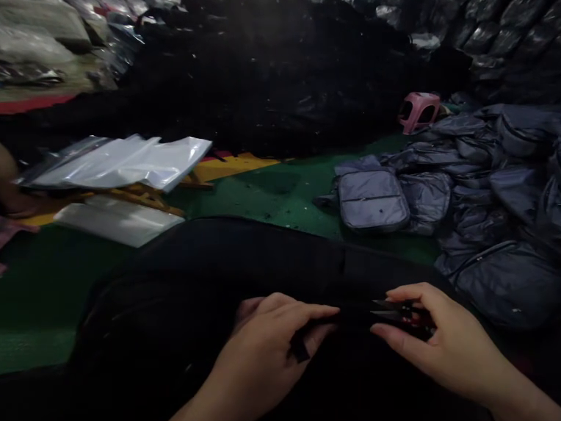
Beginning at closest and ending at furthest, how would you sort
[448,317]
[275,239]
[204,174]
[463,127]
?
[448,317]
[275,239]
[463,127]
[204,174]

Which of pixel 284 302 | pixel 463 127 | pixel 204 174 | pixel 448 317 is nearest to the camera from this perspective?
pixel 448 317

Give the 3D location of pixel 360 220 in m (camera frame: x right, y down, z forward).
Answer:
(0.378, 0.065, 1.059)

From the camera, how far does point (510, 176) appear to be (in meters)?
0.801

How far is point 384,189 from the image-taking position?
1.144m

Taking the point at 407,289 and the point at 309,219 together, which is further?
the point at 309,219

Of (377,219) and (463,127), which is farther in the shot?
(463,127)

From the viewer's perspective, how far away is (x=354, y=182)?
1.243 metres

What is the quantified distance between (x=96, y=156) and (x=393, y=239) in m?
1.418

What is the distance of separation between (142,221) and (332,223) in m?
0.852

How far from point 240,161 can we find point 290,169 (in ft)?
1.116

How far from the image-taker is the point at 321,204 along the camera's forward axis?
1304 mm

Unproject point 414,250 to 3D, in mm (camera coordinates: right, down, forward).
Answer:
(666, 276, 1043)

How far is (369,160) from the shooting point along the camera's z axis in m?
1.467

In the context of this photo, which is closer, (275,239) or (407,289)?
(407,289)

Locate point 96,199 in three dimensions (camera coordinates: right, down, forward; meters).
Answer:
(-0.840, -0.078, 1.447)

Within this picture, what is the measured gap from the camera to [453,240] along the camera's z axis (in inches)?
38.58

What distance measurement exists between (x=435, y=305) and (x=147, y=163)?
50.59 inches

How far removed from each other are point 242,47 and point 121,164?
3.890 ft

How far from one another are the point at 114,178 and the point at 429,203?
4.479 ft

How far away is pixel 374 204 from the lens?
111.9 cm

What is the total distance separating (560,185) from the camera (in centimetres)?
60.6

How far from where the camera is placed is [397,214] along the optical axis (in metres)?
1.034
